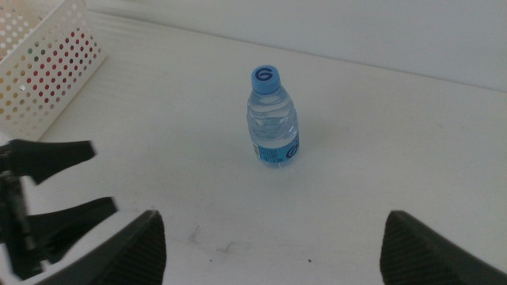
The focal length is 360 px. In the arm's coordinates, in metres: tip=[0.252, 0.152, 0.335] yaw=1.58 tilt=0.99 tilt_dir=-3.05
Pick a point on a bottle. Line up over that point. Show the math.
Bottle: at (273, 119)
Going straight down, the gripper lands: below the image
Error right in the image ≈ -0.011 m
Error up in the image ≈ 0.218 m
Image right, in the arm's axes = (cos(yaw), sin(yaw)) = (cos(1.58), sin(1.58)) = (-0.009, 1.000)
Image up, in the arm's axes = (-sin(yaw), cos(yaw)) = (-1.000, -0.009)
Move = error right × image right + error up × image up = -0.011 × (-0.009, 1.000) + 0.218 × (-1.000, -0.009) = (-0.218, -0.013) m
Target = tip + move = (0.252, 0.152) + (-0.218, -0.013) = (0.034, 0.139) m
Length of the move = √((-0.218)² + (-0.013)²) = 0.218 m
Lined up to begin with (within 0.02 m)? 0.218 ≥ 0.02, so no
